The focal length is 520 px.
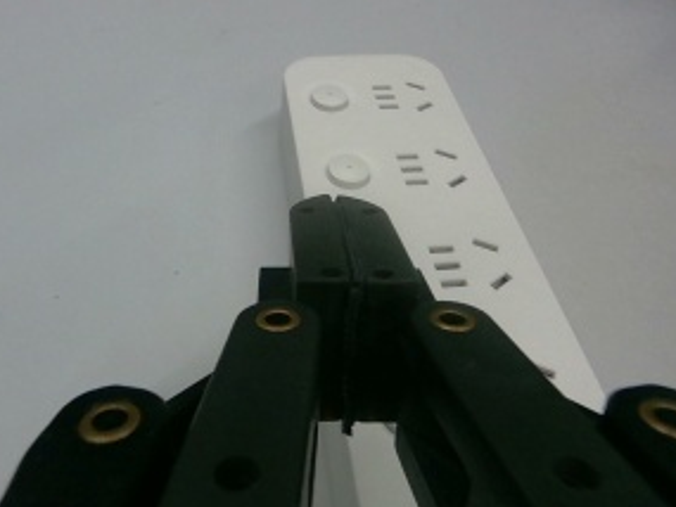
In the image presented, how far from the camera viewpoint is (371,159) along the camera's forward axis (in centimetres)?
19.1

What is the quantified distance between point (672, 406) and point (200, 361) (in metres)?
0.131

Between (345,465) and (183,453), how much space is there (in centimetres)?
6.5

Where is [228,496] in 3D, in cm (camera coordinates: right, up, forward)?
(-1.1, -2.4, 4.9)

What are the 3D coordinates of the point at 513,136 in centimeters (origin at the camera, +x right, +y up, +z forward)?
(8.4, 5.6, 25.6)

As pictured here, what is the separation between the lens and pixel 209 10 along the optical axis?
323 mm

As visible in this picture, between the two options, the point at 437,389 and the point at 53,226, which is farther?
the point at 53,226

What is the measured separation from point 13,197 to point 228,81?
0.404ft

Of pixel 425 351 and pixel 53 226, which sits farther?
pixel 53 226

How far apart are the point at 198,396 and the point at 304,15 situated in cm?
30.7

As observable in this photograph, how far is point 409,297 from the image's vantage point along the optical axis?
8.5cm

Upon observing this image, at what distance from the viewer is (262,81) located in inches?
10.78

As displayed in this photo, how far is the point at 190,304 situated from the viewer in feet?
0.584

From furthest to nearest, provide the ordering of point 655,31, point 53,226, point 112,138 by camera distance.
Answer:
1. point 655,31
2. point 112,138
3. point 53,226

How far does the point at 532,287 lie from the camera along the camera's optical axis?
0.523ft

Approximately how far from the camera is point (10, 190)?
0.681 feet

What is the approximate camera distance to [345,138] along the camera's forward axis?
198mm

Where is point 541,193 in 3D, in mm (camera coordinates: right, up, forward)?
(87, 26, 230)

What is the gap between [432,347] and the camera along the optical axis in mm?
73

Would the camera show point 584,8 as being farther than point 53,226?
Yes

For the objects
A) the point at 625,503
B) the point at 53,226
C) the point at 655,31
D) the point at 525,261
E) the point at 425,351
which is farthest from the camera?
the point at 655,31

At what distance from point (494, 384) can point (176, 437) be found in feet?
0.136

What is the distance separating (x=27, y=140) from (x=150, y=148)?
59 mm
